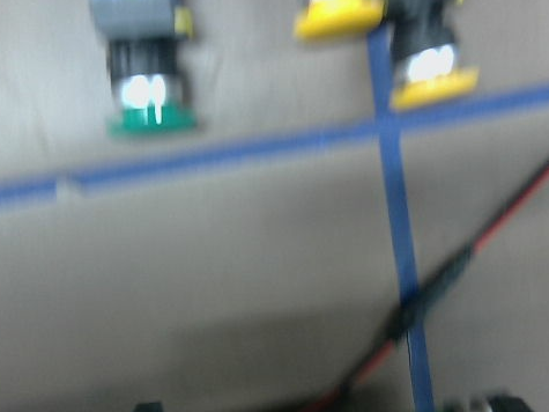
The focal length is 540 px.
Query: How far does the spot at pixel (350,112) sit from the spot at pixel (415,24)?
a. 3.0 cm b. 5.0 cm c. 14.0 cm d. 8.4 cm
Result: b. 5.0 cm
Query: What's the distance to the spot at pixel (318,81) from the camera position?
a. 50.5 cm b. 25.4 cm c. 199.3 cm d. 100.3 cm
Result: b. 25.4 cm
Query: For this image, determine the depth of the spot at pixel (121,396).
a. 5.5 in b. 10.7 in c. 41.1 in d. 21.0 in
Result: b. 10.7 in
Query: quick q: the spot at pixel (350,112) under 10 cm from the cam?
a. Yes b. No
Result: b. No
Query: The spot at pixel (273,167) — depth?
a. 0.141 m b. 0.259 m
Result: b. 0.259 m
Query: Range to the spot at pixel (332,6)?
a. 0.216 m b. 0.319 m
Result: a. 0.216 m
